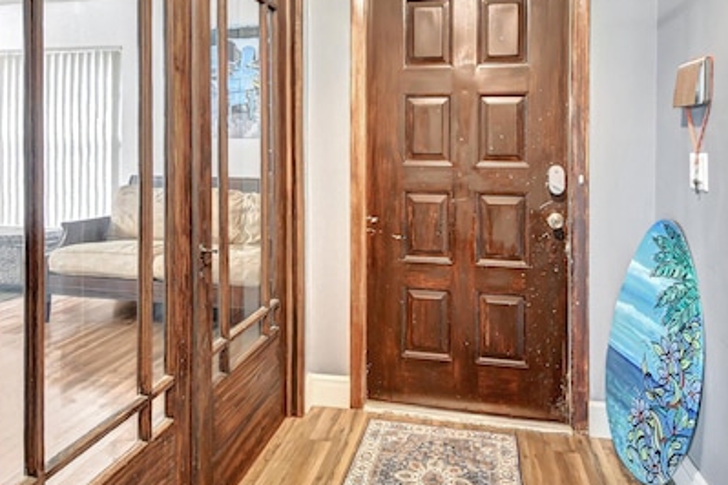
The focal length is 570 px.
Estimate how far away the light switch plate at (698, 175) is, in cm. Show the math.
Endpoints: (701, 152), (701, 193)
True size ≈ 13.8 cm
Apparent size = 193 − 152 = 41 px
Distance from the camera = focal length × true size / apparent size = 570 × 13.8 / 41 = 191.9 cm
